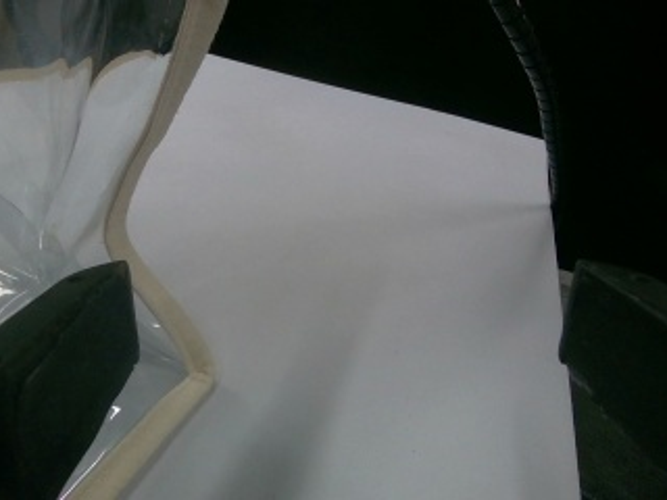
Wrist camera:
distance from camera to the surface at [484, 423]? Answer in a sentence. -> The surface at [484, 423] appears at a camera distance of 0.188 m.
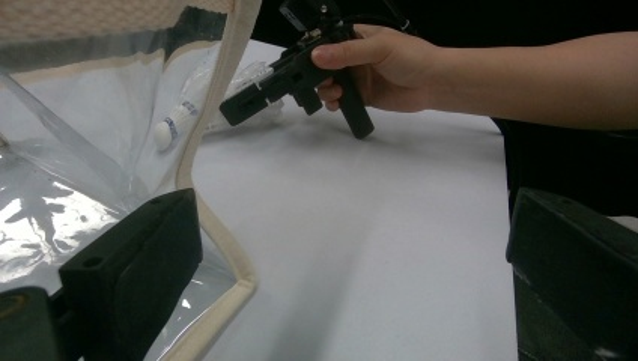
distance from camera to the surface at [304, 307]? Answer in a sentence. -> The surface at [304, 307] appears at a camera distance of 0.175 m.
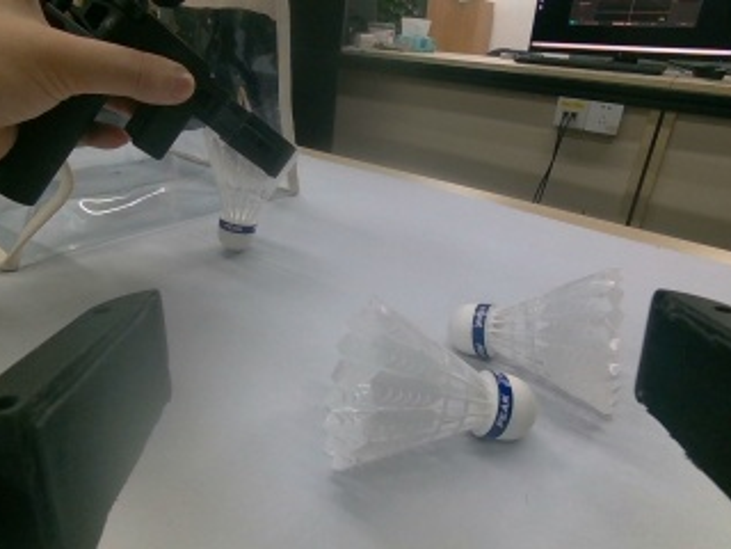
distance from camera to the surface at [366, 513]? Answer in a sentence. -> The surface at [366, 513] appears at a camera distance of 0.165 m.
